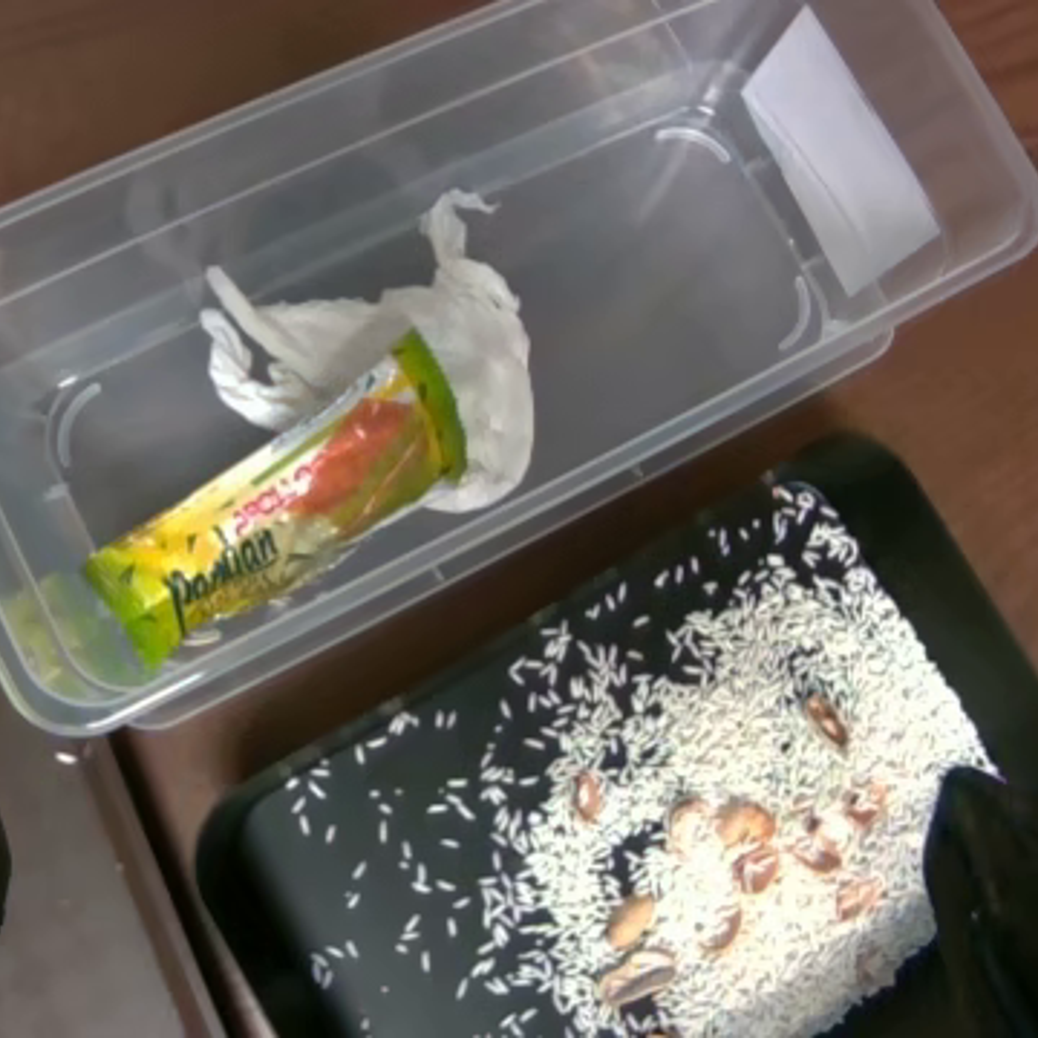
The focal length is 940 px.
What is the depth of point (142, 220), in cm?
27.2
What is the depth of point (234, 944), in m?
0.307
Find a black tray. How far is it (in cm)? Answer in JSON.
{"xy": [260, 880], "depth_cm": 31.5}
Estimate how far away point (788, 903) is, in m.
0.329
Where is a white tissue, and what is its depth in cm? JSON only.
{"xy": [324, 335], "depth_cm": 31.8}
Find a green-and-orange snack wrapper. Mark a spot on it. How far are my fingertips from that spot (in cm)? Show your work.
Where the fingertips would meet: at (445, 858), depth ≈ 9.5 cm
Green-and-orange snack wrapper: at (272, 520), depth ≈ 30.7 cm
Ahead = object depth − fingertip depth = 30.7 − 9.5 = 21.2 cm
Right of the fingertips ≈ -5.7 cm
Down from the fingertips ≈ -3.3 cm
Distance = √(ahead² + right² + down²) = √(21.2² + (-5.7)² + (-3.3)²) = 22.2 cm
